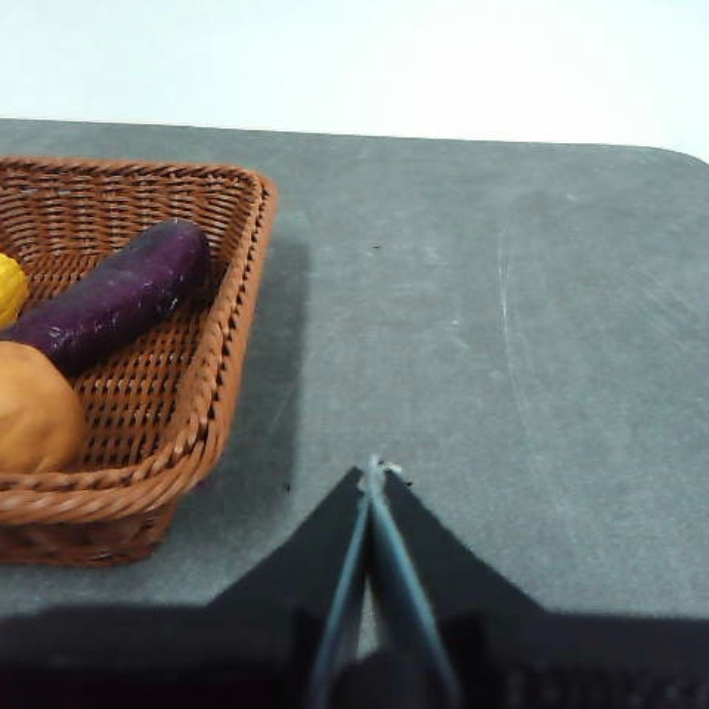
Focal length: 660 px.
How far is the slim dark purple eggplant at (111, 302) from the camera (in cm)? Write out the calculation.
Real size ≈ 4.0 cm
Endpoints: (91, 272), (136, 338)
Apparent size = √((136 - 91)² + (338 - 272)²) = 80 px
Distance from the camera = focal length × real size / apparent size = 660 × 4.0 / 80 = 33.0 cm
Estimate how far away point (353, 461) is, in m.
0.306
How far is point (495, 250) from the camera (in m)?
0.500
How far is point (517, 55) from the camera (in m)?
0.665
